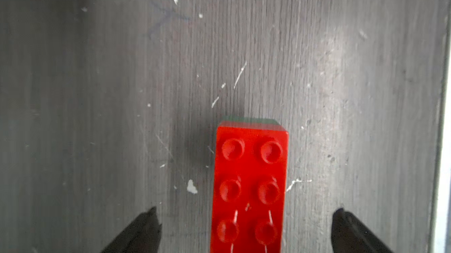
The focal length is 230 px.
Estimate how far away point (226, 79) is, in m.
0.17
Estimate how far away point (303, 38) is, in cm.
17.2
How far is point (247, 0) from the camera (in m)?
0.17
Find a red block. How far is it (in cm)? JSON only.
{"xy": [251, 142], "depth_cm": 9.6}
